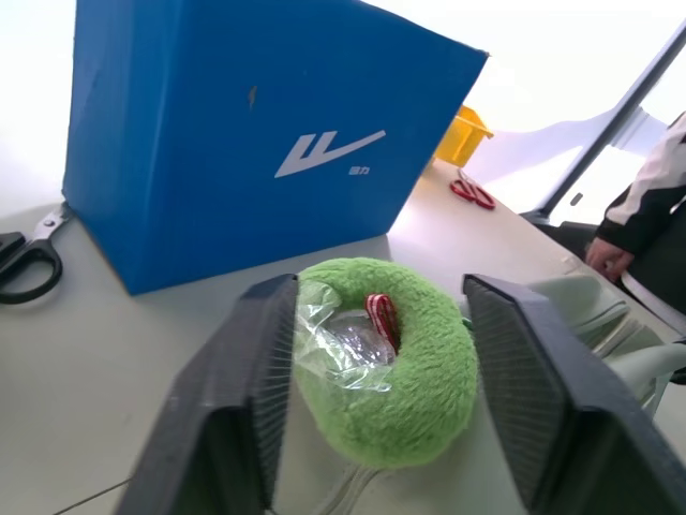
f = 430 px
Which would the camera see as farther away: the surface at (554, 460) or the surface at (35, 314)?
The surface at (35, 314).
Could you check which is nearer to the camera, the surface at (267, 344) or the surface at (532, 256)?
The surface at (267, 344).
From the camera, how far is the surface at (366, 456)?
Around 131 millimetres.
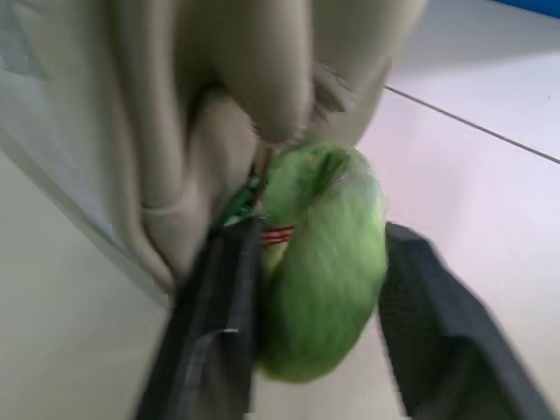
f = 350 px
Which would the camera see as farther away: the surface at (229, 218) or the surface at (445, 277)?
The surface at (229, 218).
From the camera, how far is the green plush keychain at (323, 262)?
Around 65 millimetres.
